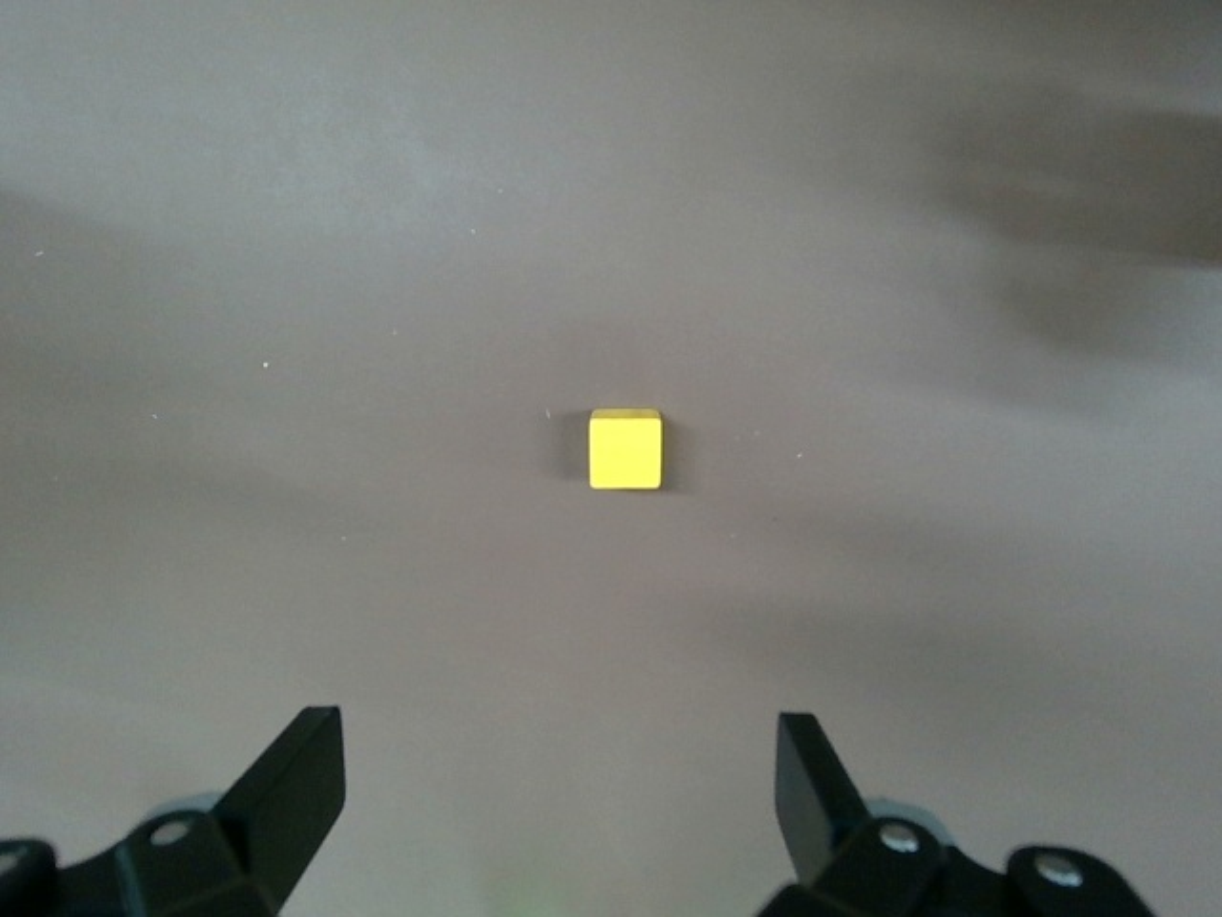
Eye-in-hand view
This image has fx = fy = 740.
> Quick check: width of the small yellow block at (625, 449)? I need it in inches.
2 in
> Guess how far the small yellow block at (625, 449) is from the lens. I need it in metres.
0.51 m
